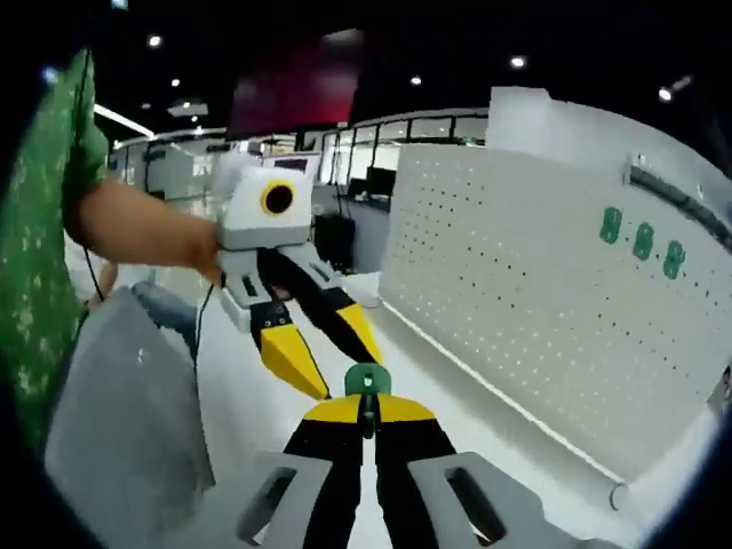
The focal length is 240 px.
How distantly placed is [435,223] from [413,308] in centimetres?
18.1

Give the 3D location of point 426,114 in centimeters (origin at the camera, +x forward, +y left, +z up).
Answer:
(350.6, -101.8, 302.7)

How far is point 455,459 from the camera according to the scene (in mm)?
52

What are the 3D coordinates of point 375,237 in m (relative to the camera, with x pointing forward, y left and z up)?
(2.358, -0.062, 0.450)

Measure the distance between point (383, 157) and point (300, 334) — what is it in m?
5.31

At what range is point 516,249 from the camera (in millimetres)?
295

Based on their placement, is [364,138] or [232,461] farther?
[364,138]

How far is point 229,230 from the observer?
151 millimetres

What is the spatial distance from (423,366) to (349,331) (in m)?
0.29

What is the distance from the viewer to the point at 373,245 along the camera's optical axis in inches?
94.66

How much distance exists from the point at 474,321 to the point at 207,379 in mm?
441

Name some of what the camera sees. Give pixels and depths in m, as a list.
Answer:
- white pegboard (538, 286): 0.273 m
- hook (367, 381): 0.124 m

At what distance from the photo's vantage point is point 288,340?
126mm

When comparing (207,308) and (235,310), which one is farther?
(207,308)

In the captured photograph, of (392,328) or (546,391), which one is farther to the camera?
(392,328)

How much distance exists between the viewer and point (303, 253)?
7.80 inches

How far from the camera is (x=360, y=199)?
8.826 feet

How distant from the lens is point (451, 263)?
1.315ft
